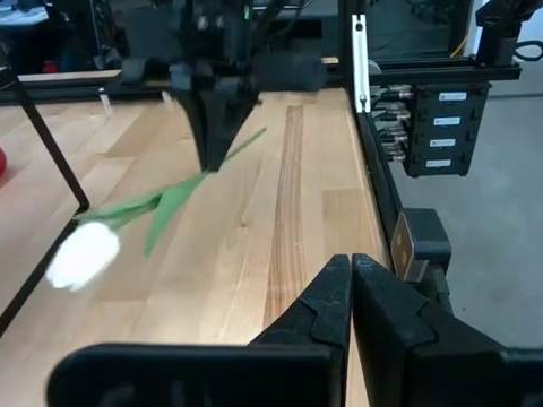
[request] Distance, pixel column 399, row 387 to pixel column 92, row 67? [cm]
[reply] 267.4 cm
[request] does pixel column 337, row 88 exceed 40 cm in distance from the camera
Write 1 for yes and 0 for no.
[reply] 1
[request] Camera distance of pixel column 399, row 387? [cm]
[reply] 6.1 cm
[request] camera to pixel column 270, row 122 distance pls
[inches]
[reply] 21.1 in
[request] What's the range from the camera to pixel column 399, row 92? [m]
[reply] 0.619 m
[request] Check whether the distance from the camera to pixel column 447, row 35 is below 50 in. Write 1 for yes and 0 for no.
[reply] 0
